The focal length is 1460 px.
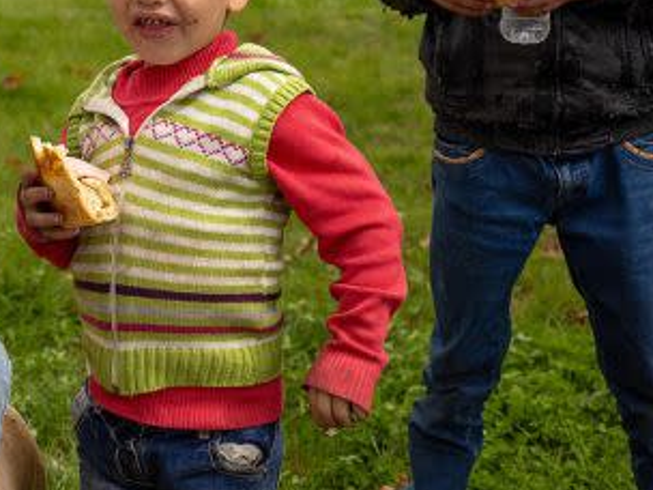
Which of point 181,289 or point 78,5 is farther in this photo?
point 78,5

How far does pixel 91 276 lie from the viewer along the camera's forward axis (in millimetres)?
2607

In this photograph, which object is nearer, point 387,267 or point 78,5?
point 387,267

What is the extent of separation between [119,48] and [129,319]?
9.58 metres

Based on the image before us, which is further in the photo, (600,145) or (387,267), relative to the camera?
(600,145)

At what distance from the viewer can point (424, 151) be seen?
28.2 feet

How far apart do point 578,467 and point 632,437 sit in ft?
2.92

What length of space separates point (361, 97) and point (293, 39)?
296 centimetres

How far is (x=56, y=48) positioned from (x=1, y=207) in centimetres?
514

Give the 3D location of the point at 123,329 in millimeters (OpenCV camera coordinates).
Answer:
(-359, 149, 2582)

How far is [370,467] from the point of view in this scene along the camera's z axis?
435 centimetres

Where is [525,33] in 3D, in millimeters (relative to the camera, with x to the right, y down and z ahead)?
(416, -446, 3100)

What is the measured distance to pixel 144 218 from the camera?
8.29 feet

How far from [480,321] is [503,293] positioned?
8 cm

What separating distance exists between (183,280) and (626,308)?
113 centimetres

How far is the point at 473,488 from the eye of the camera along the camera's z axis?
163 inches

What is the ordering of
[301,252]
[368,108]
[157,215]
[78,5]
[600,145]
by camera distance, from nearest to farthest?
1. [157,215]
2. [600,145]
3. [301,252]
4. [368,108]
5. [78,5]

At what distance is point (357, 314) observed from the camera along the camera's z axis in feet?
8.25

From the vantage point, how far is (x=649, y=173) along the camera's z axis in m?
3.20

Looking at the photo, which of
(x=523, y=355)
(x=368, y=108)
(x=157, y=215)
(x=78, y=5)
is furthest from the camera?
(x=78, y=5)

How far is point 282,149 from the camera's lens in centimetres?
254

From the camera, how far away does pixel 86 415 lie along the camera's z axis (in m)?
2.72

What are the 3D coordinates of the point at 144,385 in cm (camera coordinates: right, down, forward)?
(-32, 24, 255)
